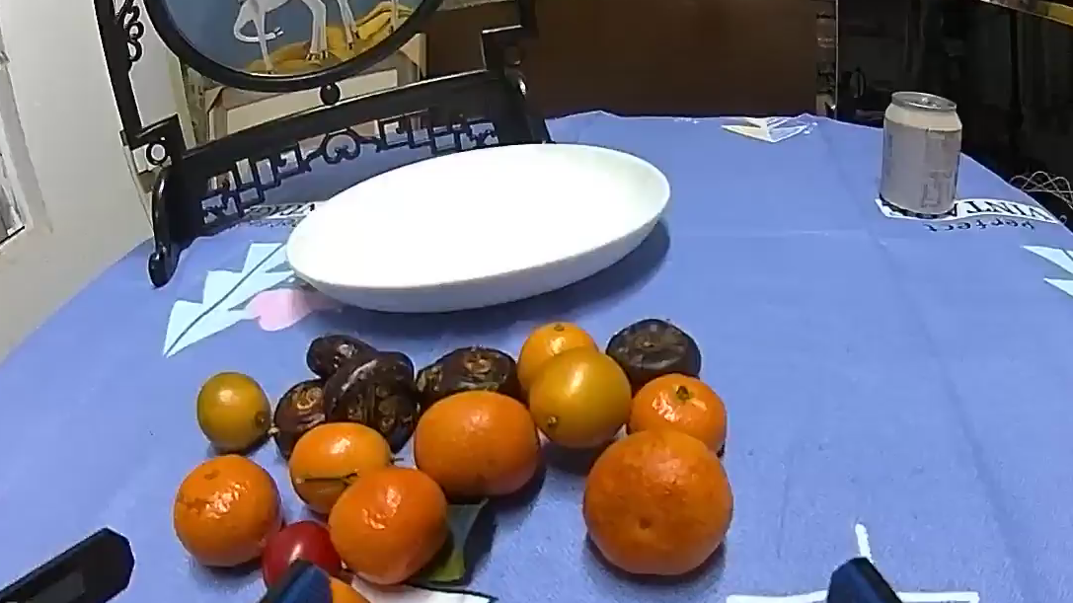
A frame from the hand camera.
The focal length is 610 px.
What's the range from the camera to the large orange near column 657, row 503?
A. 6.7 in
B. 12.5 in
A

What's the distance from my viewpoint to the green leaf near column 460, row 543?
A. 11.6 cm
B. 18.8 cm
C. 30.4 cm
B

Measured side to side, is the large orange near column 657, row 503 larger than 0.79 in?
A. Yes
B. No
A

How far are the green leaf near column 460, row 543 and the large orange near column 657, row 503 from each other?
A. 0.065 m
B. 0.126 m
A

